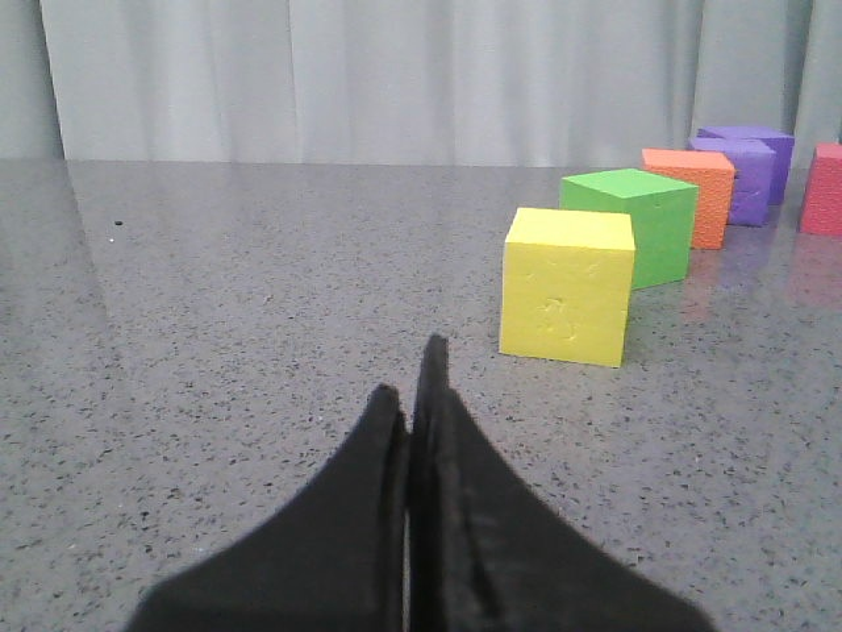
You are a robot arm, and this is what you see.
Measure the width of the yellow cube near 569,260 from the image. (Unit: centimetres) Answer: 5.9 cm
